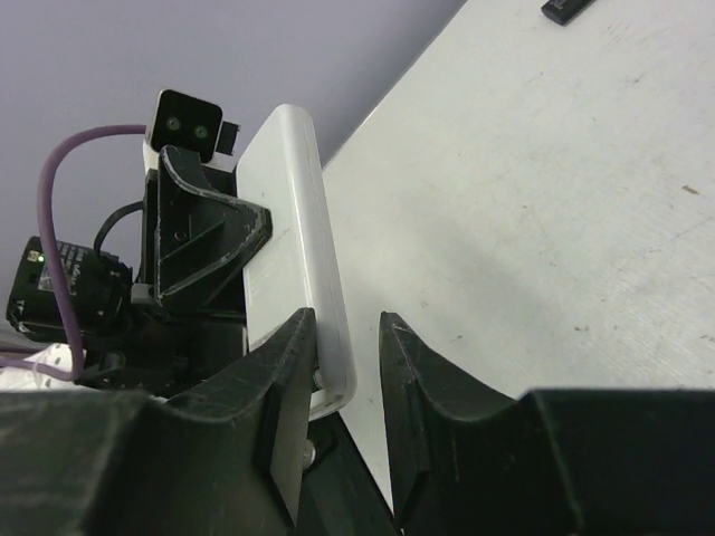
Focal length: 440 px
Of pixel (449, 69) and pixel (648, 414), the camera is closer to pixel (648, 414).
Depth comparison of pixel (469, 342) and pixel (276, 162): the farther is pixel (469, 342).
Between pixel (670, 213) and pixel (467, 115), the one that lies farther from the camera is pixel (467, 115).
Taking depth into account, pixel (449, 69) and pixel (159, 146) are 404mm apart.
The depth at pixel (159, 146) is 288mm.
Measured point to point, pixel (648, 414) and pixel (276, 162) are 176mm apart.
